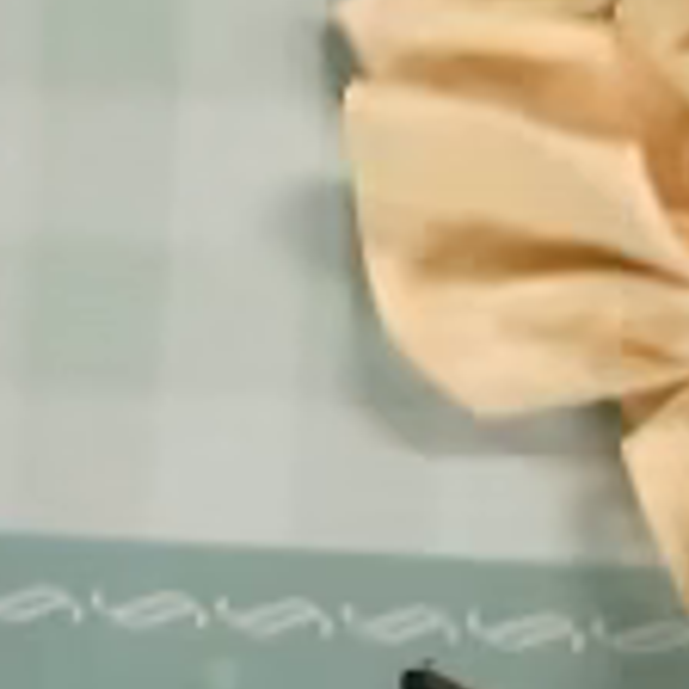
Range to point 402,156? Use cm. 38.7 cm
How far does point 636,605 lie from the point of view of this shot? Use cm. 40.7 cm
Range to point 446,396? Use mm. 404 mm
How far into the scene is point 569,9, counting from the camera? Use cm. 39.0 cm
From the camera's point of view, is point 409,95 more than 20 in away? No
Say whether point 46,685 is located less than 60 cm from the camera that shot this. Yes
